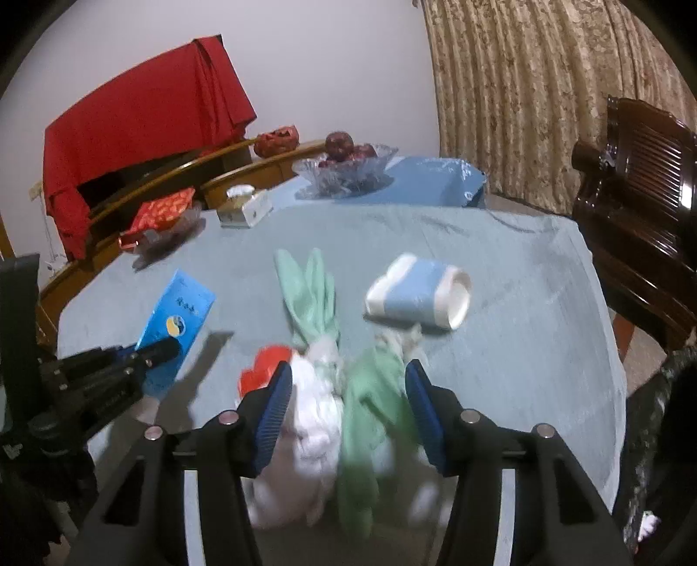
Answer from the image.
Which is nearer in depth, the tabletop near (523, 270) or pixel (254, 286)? The tabletop near (523, 270) is the nearer one.
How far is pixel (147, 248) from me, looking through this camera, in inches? That's 19.6 in.
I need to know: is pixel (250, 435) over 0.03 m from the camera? yes
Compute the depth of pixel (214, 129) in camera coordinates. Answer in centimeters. Roughly 94.2 cm.
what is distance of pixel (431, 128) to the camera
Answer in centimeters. I'd estimate 199.0 cm.
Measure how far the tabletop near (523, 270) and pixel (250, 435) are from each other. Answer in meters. Straight line: 0.304 m.
